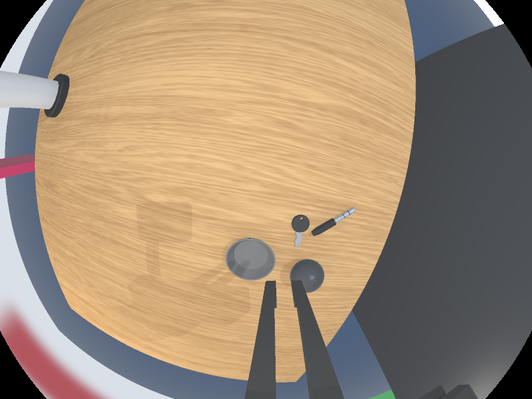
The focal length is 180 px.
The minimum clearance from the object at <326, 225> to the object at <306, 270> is 1 inch.
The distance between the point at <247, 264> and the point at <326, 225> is 4 inches.
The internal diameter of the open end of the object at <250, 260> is 2 inches.
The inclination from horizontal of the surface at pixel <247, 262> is 0 degrees.
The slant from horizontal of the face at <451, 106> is 90 degrees.
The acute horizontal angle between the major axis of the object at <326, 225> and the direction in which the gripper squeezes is 30 degrees.
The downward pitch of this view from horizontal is 77 degrees.
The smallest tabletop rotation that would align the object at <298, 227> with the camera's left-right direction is 88 degrees.
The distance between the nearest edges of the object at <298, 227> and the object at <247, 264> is 1 inch.
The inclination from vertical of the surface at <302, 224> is 90 degrees.
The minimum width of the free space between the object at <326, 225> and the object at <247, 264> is 2 inches.
